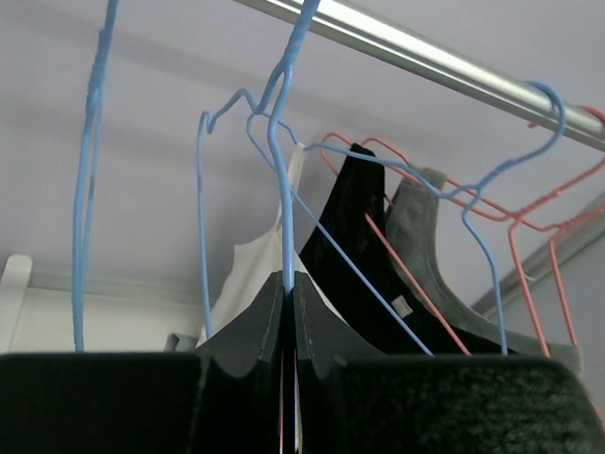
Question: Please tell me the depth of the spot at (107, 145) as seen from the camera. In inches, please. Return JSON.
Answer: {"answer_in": 17.6}

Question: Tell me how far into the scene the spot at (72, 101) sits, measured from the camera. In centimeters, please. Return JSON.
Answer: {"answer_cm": 40.6}

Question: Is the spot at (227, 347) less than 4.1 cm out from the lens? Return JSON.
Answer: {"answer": false}

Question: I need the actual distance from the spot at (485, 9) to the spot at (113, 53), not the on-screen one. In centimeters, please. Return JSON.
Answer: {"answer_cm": 37.0}

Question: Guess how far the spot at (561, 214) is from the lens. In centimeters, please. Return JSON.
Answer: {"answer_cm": 69.1}

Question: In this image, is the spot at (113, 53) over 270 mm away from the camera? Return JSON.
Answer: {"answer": true}

